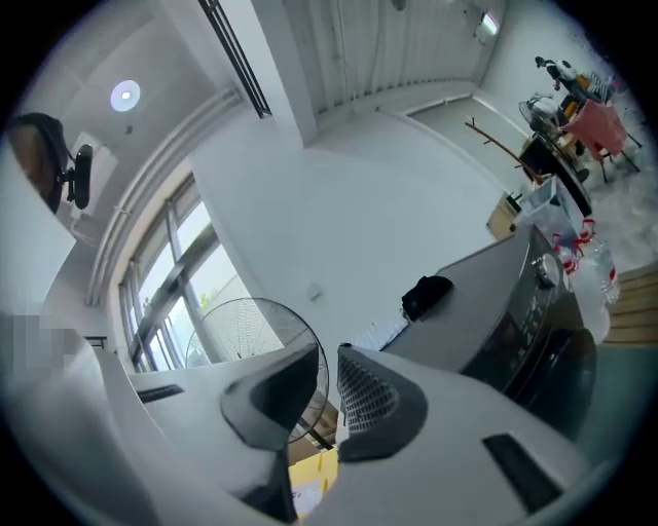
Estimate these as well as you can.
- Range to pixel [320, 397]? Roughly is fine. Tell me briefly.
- Roughly 585 mm.
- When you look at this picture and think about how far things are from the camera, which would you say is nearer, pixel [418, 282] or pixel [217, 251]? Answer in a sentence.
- Pixel [418, 282] is nearer.
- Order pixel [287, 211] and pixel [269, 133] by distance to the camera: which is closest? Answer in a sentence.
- Pixel [287, 211] is nearer the lens.
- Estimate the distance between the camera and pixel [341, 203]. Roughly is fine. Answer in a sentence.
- It's about 1102 mm away.
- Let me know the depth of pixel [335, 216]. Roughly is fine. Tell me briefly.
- Close to 1082 mm.
